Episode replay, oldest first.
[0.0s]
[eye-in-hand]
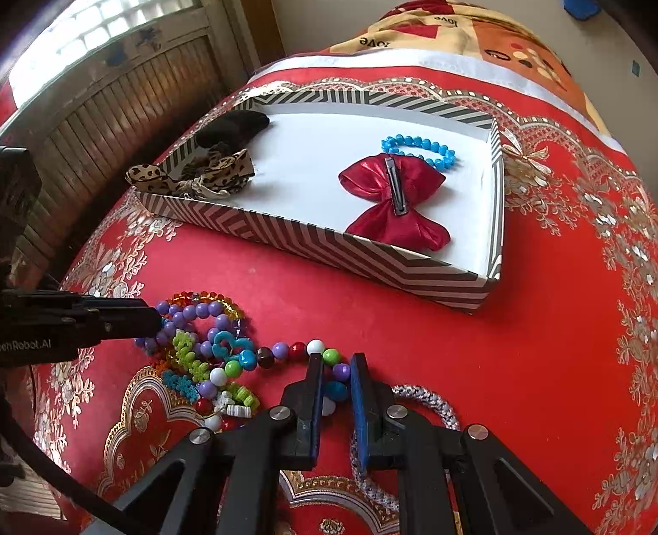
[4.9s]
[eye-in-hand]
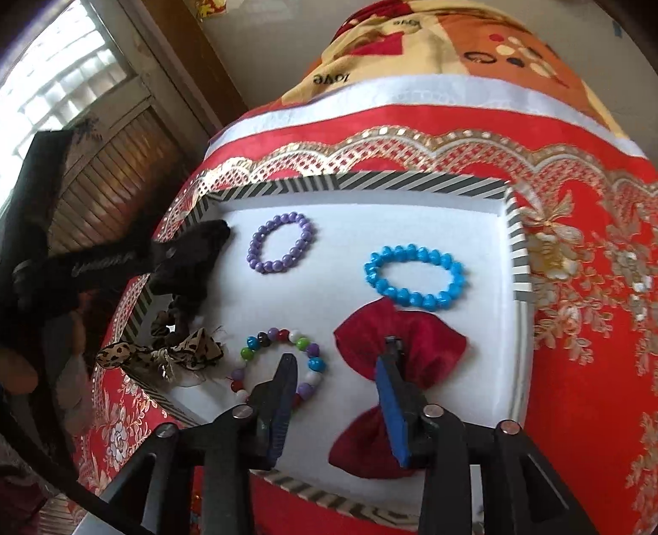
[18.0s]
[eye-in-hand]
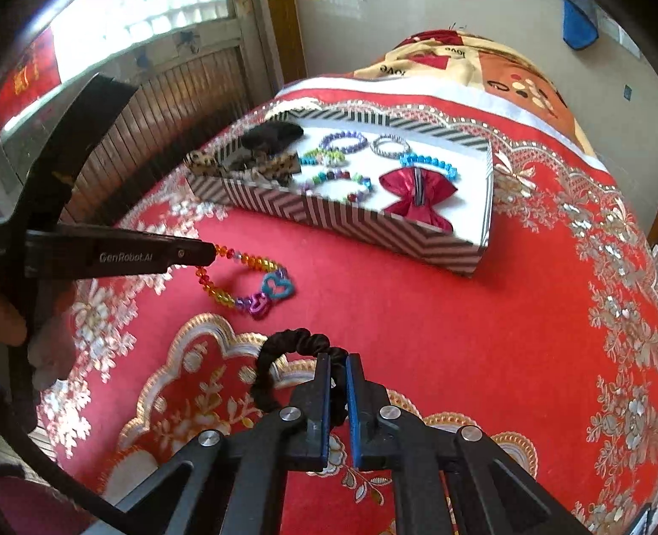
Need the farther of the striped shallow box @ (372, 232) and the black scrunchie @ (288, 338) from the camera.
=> the striped shallow box
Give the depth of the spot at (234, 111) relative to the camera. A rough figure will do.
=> around 612 mm
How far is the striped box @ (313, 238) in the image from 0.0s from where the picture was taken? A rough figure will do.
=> around 142 mm
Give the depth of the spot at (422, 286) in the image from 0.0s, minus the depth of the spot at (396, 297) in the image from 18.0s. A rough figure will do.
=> -52 mm
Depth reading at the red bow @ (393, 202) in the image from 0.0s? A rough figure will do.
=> around 159 mm
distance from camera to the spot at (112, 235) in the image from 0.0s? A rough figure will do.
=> around 254 mm
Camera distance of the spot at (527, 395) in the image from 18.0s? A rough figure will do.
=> around 121 mm
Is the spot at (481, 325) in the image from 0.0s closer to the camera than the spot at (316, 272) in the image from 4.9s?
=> yes
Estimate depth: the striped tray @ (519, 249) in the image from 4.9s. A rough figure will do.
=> around 132 mm
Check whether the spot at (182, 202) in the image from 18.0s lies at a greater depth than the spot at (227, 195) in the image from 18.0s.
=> yes
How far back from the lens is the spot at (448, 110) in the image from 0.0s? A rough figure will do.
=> around 229 mm
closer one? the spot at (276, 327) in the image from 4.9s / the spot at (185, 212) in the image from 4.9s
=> the spot at (276, 327) in the image from 4.9s
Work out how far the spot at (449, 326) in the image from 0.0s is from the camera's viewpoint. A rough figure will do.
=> around 129 mm
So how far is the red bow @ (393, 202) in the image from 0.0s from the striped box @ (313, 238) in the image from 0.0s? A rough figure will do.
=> around 58 mm
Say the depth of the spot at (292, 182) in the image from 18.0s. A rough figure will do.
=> around 289 mm
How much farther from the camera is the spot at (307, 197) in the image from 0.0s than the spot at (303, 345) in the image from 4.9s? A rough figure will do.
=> 36 mm
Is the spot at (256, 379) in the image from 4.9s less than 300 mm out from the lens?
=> yes
